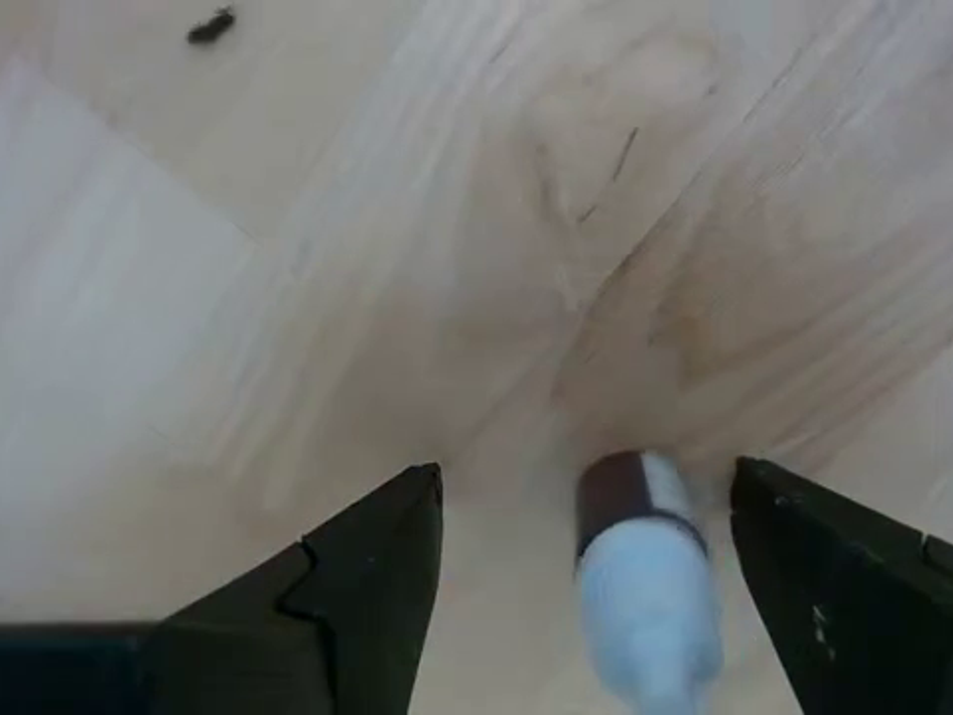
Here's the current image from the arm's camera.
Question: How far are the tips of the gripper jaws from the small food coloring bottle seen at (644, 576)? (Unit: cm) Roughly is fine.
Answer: It measures 3 cm.

